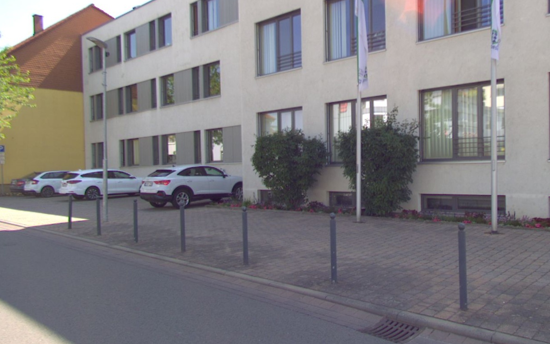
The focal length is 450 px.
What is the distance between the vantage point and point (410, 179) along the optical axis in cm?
1146

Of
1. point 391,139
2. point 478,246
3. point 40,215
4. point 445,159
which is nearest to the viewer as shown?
point 478,246

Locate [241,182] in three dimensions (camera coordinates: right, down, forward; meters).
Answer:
(-1.28, 0.41, 18.60)

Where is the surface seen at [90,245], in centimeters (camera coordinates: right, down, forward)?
(-388, 152, 1012)

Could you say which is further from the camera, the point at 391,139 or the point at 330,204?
the point at 330,204

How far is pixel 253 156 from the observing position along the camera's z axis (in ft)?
46.7

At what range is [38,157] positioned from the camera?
32.4m

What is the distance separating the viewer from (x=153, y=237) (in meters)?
10.6

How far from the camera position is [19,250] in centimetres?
971

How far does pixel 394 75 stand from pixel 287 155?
150 inches

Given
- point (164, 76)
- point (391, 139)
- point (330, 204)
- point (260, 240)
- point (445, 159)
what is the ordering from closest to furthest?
1. point (260, 240)
2. point (391, 139)
3. point (445, 159)
4. point (330, 204)
5. point (164, 76)

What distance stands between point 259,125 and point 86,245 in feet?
26.9

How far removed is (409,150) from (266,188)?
15.8 ft

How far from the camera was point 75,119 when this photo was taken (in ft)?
112

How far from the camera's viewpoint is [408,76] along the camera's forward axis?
39.9ft

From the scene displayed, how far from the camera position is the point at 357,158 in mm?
10780

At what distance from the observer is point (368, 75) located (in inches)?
423

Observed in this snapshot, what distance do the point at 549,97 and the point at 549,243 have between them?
3911 millimetres

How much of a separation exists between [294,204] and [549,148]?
739 centimetres

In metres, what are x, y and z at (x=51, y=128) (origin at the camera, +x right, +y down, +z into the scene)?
(-15.18, -2.91, 32.97)

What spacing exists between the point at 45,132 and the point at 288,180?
2510cm

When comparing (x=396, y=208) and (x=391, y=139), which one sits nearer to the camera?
(x=391, y=139)

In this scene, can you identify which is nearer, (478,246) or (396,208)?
(478,246)
